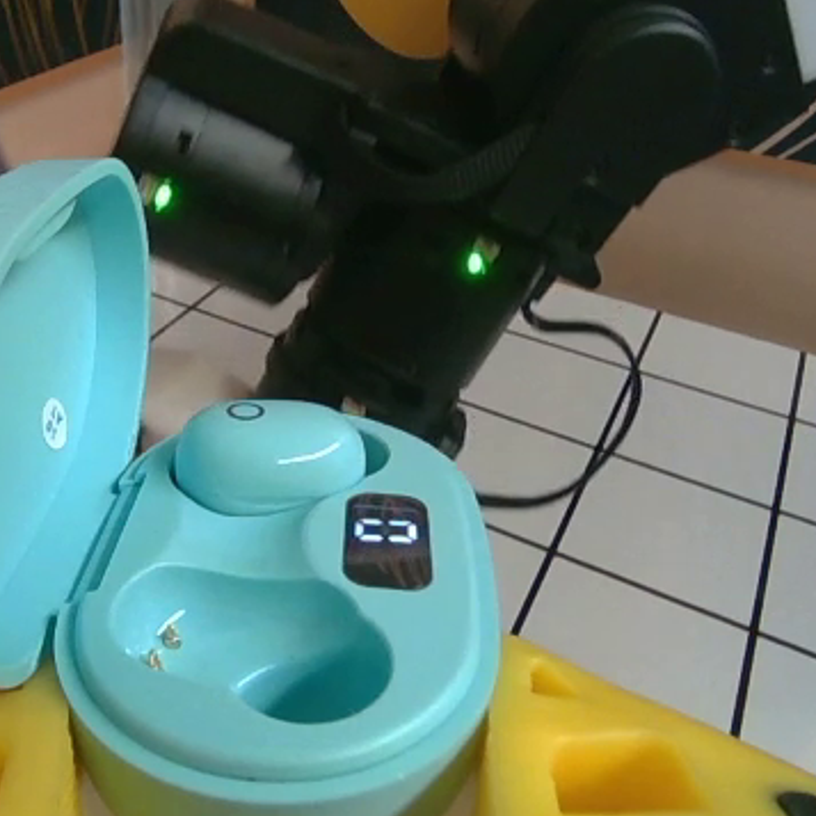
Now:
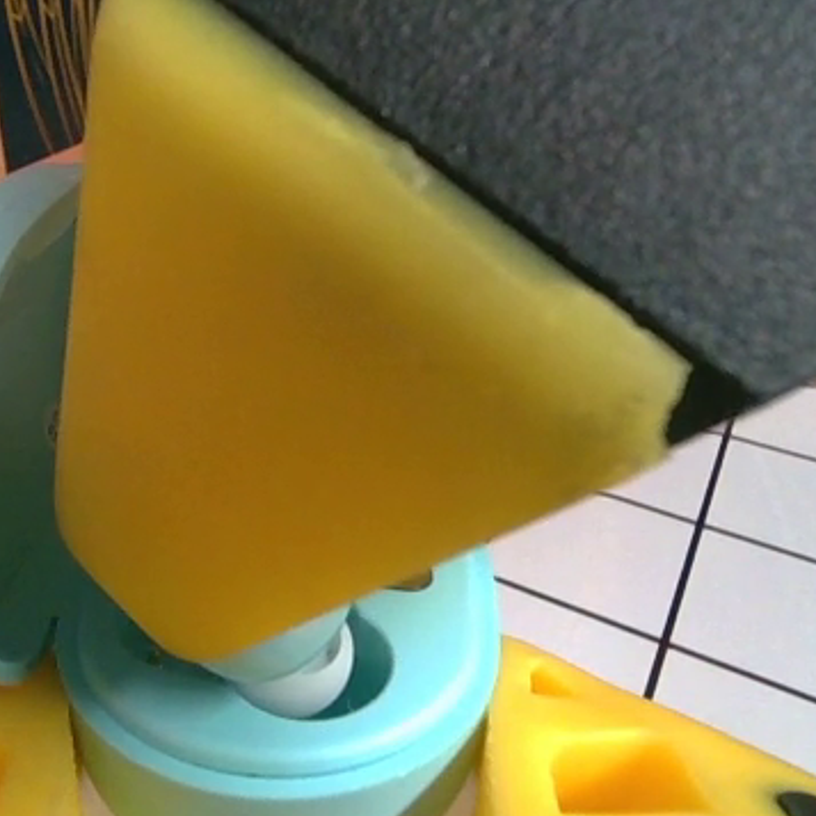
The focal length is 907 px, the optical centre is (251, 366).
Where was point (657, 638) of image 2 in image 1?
[545, 547]
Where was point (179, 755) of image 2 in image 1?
moved
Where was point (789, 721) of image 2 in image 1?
[654, 619]
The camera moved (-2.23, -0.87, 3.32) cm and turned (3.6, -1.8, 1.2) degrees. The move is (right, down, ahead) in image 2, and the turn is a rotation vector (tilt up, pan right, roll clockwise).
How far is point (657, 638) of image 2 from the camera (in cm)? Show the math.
Same point in image 1: (545, 547)
Lens distortion: small
Corrected for the turn = (545, 547) rotated by (-3.6, 1.8, -1.2) degrees = (586, 603)
Shift in x = 586 - 657 = -71 px
Pixels from centre = 586 - 251 = 335 px
Depth = (focal length * move right - pixels from centre * move ahead) / shift = (907 * (-2.23) - 335 * 3.32) / (-71) = (-2022.61 - 1112.2) / (-71) = -3134.81 / (-71) = 44.2 cm
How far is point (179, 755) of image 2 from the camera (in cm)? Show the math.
Same point in image 1: it moved, so can't triangulate
Estimated depth ~ 6.8 cm
